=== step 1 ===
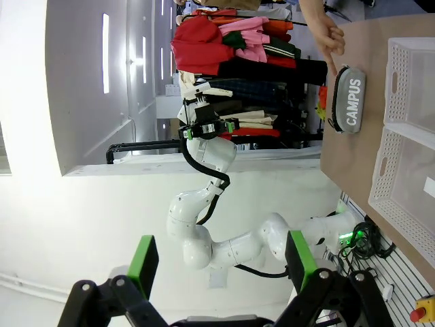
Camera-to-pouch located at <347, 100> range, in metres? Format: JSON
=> {"estimate_m": 0.66}
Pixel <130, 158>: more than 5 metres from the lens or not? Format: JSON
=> {"estimate": false}
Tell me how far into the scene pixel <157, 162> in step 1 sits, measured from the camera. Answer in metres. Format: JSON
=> {"estimate_m": 2.13}
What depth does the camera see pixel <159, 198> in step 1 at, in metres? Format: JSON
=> {"estimate_m": 1.91}
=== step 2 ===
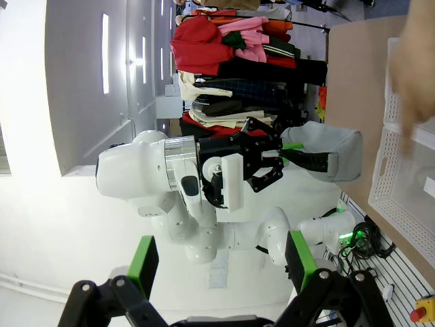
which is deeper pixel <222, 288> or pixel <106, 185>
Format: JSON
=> {"estimate": "pixel <222, 288>"}
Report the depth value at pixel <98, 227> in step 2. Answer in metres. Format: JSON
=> {"estimate_m": 1.97}
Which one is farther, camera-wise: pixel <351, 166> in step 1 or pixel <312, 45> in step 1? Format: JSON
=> {"estimate": "pixel <312, 45> in step 1"}
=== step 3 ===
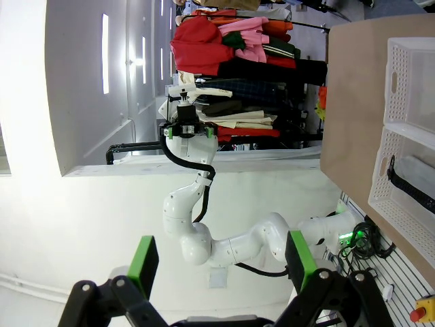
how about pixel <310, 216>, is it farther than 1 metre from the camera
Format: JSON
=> {"estimate": true}
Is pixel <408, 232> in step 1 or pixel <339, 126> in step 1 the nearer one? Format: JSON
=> {"estimate": "pixel <408, 232> in step 1"}
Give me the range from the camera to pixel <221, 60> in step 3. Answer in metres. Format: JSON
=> {"estimate_m": 1.60}
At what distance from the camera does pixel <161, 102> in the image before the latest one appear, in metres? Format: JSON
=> {"estimate_m": 5.80}
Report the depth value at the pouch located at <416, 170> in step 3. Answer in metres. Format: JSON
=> {"estimate_m": 0.46}
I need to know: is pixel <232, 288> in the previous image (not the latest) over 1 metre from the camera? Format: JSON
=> {"estimate": true}
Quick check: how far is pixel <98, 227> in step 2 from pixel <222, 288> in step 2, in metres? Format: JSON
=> {"estimate_m": 1.34}
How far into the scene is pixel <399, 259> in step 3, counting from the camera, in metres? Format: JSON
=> {"estimate_m": 0.63}
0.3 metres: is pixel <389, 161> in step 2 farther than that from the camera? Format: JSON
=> {"estimate": true}
